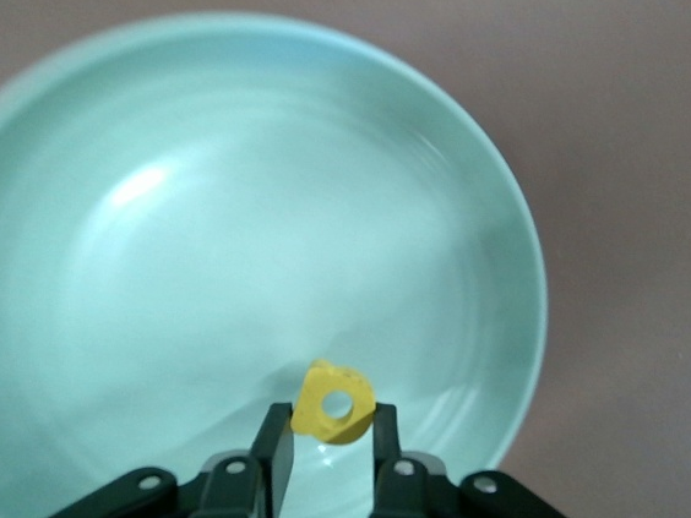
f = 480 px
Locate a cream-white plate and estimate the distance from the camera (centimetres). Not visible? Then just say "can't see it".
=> can't see it
How far away does the spot at <415, 342> sit from the point where this was shot? Answer in centimetres.
=> 18.6 cm
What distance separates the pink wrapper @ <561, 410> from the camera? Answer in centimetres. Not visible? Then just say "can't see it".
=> can't see it
distance the spot at <302, 276> and the green plate @ <217, 236>
Answer in centimetres. Not visible? Then just say "can't see it".
=> 3.3 cm
How far does the spot at <376, 328> lie from the point of view of this shot? Answer in centimetres.
=> 18.3 cm
